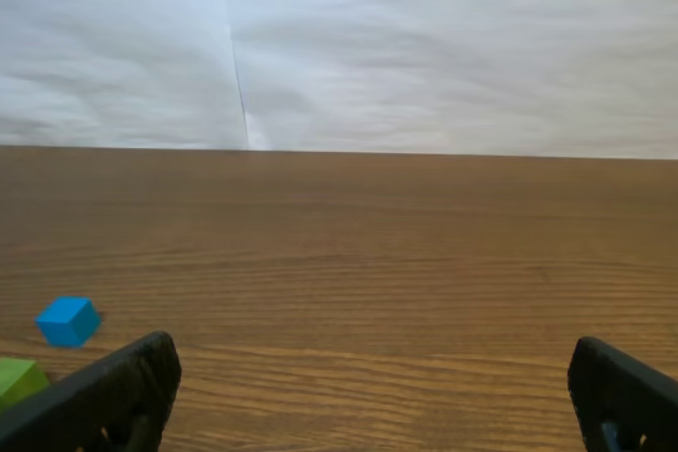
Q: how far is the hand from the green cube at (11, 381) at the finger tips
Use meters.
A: Something like 0.285 m.
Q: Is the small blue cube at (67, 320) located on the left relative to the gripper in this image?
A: Yes
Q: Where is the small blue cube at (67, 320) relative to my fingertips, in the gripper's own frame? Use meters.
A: Go 0.232 m left, 0.131 m down and 0.160 m forward.
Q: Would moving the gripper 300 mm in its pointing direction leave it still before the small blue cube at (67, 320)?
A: No
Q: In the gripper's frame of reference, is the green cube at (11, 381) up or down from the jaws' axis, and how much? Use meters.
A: The TCP, moving up or down in the end effector's frame to center on the green cube at (11, 381), needs to go 0.133 m down.
